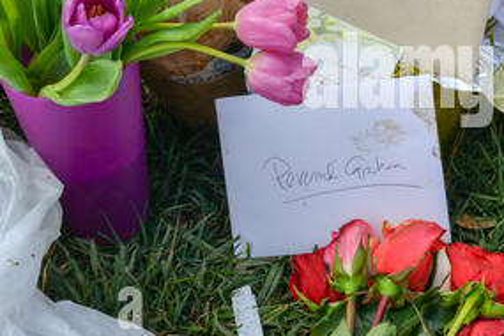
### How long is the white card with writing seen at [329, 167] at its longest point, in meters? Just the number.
0.178

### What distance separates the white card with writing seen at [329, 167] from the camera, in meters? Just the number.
1.141

